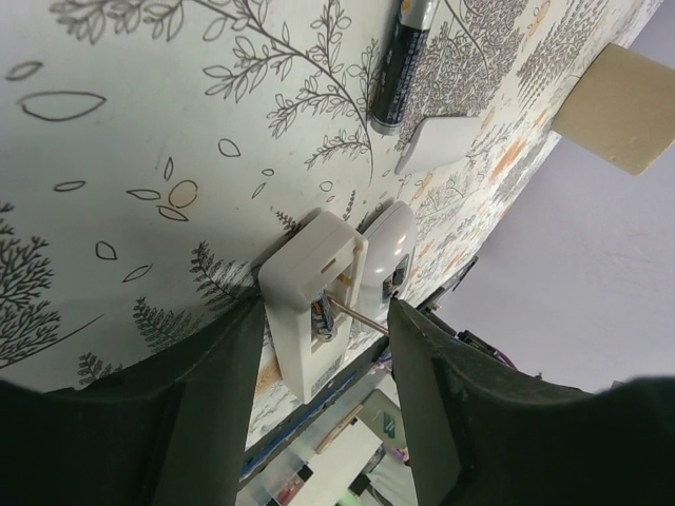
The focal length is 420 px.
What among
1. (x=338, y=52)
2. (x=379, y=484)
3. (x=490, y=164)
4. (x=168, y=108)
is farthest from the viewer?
(x=379, y=484)

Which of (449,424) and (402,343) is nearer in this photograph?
(449,424)

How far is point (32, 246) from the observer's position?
0.226 ft

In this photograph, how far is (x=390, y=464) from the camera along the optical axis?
2.98 meters

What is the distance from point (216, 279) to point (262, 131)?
4.7 cm

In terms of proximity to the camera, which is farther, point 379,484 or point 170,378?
point 379,484

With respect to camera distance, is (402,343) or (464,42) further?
(464,42)

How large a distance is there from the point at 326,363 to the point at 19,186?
16.4 cm

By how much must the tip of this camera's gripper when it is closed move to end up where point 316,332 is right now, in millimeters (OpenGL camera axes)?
(-4, -13, -19)

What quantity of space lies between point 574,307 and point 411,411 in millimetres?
797

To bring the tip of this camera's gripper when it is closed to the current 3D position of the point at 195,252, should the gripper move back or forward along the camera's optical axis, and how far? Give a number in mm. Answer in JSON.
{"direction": "back", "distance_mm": 44}

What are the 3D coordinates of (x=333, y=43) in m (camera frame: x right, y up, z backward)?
(0.001, 0.049, -0.096)

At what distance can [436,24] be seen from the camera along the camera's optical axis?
0.13 m

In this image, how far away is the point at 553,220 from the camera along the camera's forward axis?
0.75 metres

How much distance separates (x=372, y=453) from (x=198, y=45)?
3.01 m

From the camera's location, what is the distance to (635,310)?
2.347 feet

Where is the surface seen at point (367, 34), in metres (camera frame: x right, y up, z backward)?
(0.010, 0.056, -0.103)

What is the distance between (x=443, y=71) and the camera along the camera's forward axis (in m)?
0.15

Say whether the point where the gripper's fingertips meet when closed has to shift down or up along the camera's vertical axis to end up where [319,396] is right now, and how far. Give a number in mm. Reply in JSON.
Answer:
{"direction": "down", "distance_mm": 126}

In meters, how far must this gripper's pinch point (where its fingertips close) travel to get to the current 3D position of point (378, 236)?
0.05

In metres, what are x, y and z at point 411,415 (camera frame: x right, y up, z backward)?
(0.021, -0.041, -0.106)

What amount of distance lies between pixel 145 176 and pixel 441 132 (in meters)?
0.14

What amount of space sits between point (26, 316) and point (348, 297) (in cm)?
11.2

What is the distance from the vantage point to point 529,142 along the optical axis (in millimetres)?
436

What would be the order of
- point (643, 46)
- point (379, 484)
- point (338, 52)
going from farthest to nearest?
point (379, 484) → point (643, 46) → point (338, 52)

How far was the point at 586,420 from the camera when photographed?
40mm

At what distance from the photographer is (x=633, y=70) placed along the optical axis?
1.341 feet
